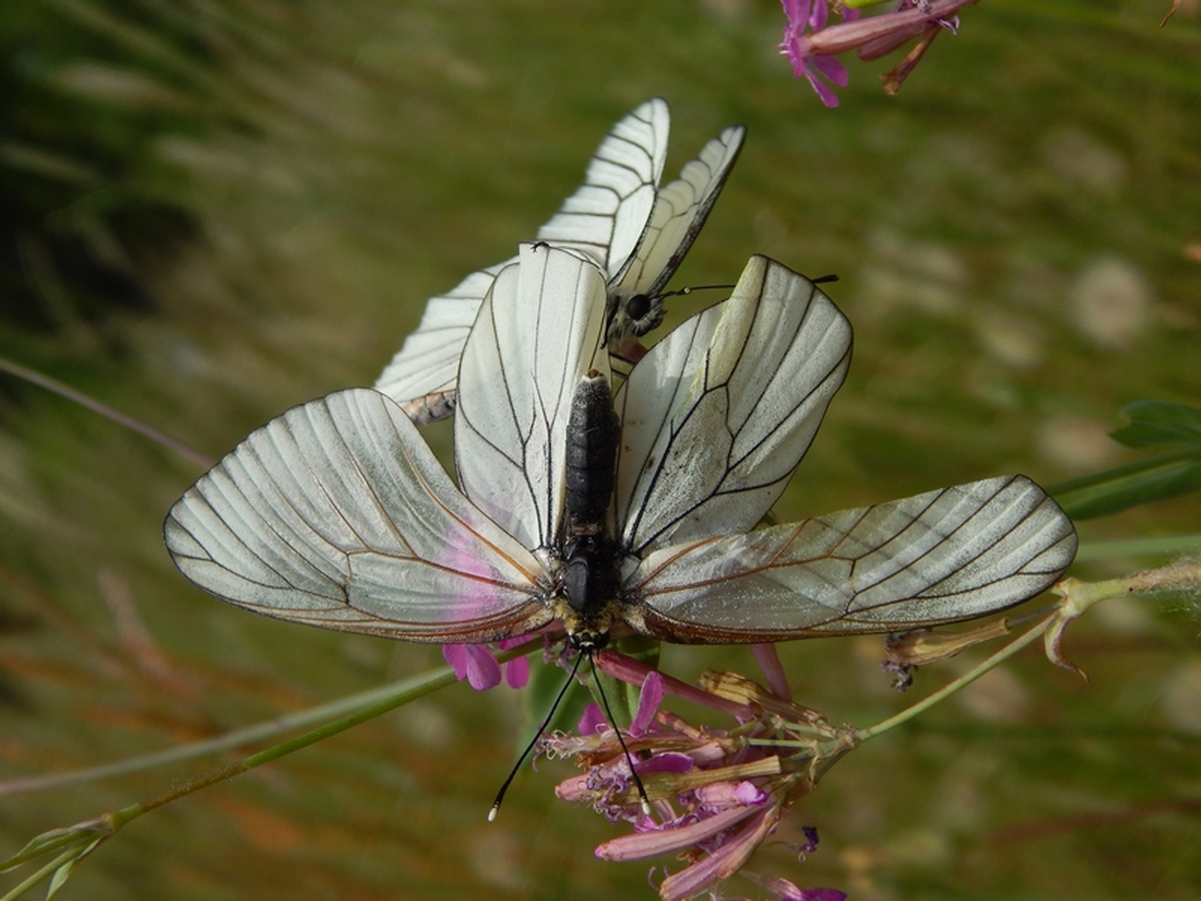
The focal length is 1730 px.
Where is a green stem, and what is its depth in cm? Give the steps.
Pixel: (957, 684)
Edge pixels: (859, 742), (1054, 620)
Span in the image = √((1054 - 859)² + (742 - 620)²) = 230 px
Physical span ≈ 1.4 cm
Distance from the camera = focal length · physical span / span in the image = 1730 · 1.4 / 230 = 10.5 cm
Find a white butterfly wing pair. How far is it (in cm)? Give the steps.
Pixel: (676, 487)
Edge pixels: (188, 494), (1051, 502)
Span in the image = √((1051 - 188)² + (502 - 494)²) = 863 px
Physical span ≈ 6.0 cm
Distance from the camera = focal length · physical span / span in the image = 1730 · 6.0 / 863 = 12.0 cm
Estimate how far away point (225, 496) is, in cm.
12.1
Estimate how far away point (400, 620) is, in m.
0.12
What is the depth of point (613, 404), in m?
0.12
